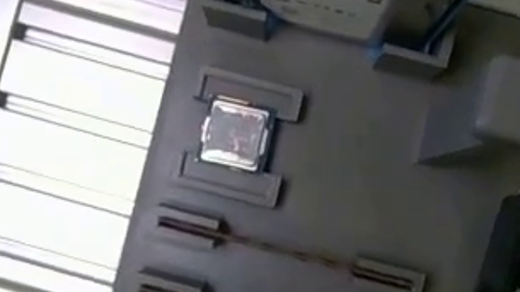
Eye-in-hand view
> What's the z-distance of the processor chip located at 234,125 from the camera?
Somewhere near 14.0 in.
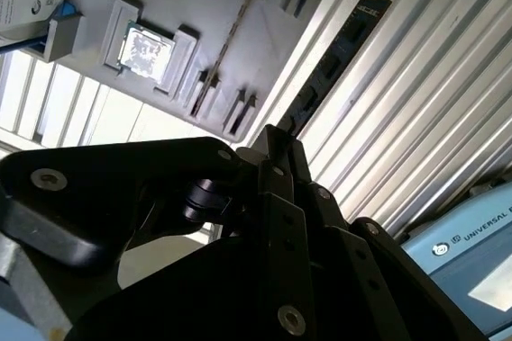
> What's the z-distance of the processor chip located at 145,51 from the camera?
Somewhere near 10.9 in.
